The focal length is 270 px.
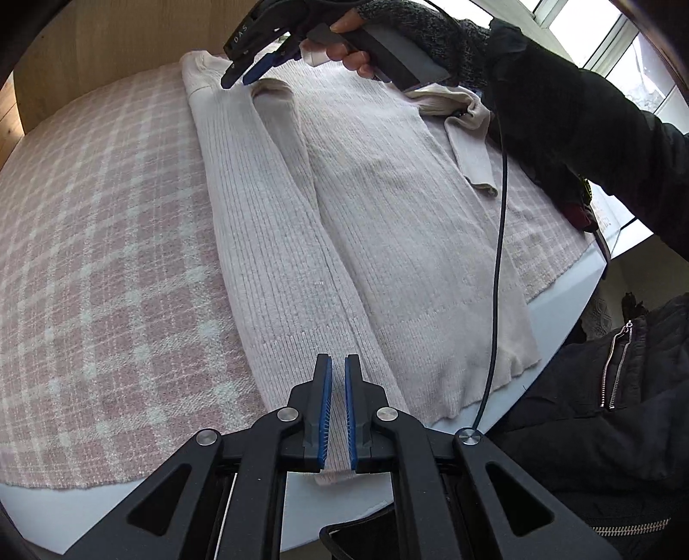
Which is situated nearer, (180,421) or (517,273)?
(180,421)

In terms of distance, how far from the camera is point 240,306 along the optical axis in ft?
0.41

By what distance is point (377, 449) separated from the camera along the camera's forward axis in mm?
68

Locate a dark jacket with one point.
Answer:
(603, 430)

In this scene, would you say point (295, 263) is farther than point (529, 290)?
No

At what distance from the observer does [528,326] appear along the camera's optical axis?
195mm

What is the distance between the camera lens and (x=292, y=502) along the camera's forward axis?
0.343 feet

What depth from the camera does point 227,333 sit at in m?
0.13

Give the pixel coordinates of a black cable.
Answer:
(498,258)

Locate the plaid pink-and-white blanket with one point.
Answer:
[107,258]

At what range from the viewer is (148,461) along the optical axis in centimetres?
9.1

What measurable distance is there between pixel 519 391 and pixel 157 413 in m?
0.25

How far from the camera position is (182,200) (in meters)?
0.15

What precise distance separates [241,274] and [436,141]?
26.2cm

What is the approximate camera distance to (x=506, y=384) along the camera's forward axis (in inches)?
6.62

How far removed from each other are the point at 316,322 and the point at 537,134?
48.3 centimetres

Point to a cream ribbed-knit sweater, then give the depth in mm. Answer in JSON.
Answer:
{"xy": [387, 206], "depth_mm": 191}

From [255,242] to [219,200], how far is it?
0.04m

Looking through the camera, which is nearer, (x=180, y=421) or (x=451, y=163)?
(x=180, y=421)

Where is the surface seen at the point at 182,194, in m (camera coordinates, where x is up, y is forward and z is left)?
(0.070, 0.157, 0.114)

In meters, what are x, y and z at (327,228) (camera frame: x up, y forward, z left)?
(0.041, 0.169, 0.008)
